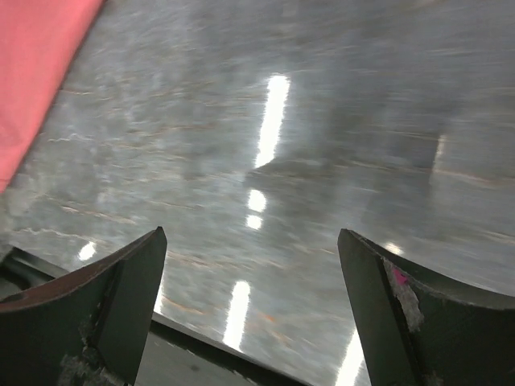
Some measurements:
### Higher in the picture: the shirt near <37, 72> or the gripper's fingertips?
the shirt near <37, 72>

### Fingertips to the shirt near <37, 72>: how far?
~0.198 metres

